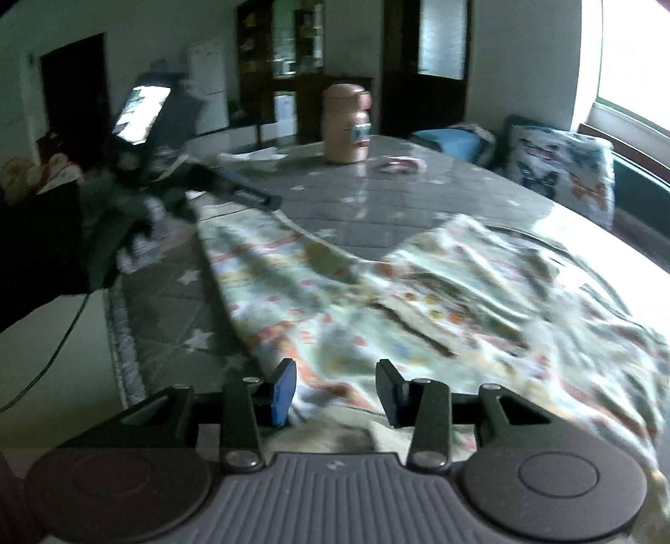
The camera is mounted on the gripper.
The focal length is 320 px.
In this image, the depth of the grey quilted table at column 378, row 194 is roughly 0.48 metres.
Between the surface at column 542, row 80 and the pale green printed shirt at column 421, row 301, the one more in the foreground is the pale green printed shirt at column 421, row 301.
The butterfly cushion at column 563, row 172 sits 1.25 metres from the camera.
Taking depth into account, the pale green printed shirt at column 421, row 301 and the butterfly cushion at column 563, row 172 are 1.55 metres apart.
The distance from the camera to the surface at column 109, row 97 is 3.14 metres.
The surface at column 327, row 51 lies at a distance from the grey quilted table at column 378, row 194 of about 3.17 metres.
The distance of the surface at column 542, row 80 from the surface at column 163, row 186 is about 2.20 metres.
